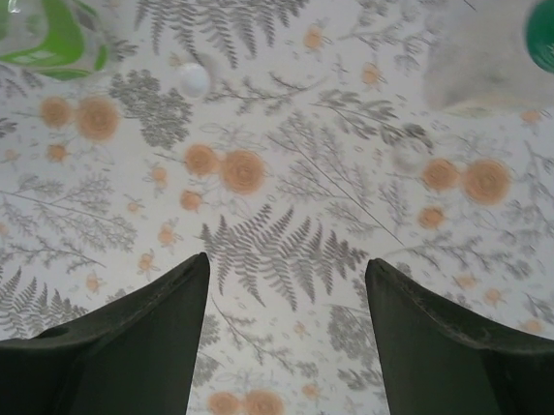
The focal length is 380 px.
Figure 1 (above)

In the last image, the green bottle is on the left.
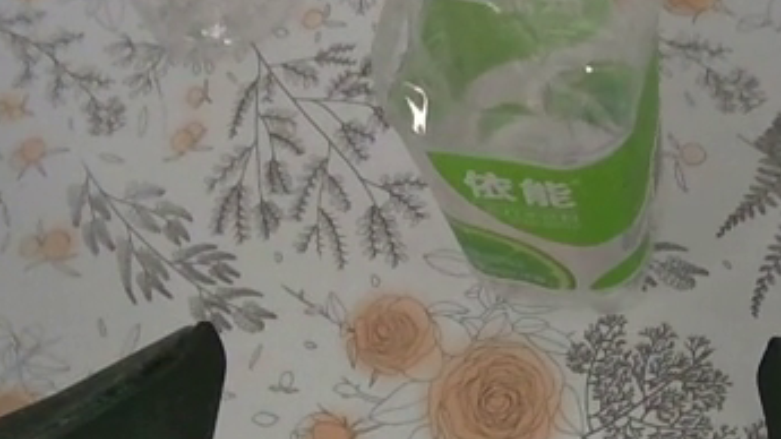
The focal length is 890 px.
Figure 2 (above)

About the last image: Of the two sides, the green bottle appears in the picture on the right.
